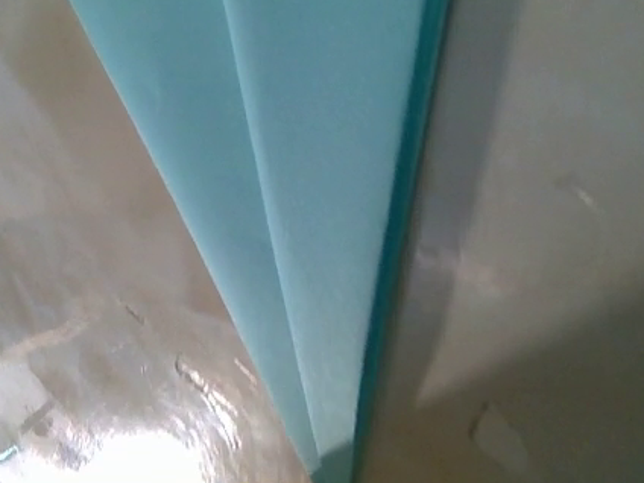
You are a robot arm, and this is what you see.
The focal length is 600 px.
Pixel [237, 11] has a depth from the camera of 72 millimetres.
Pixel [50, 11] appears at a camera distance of 98 millimetres.
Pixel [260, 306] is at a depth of 83 millimetres.
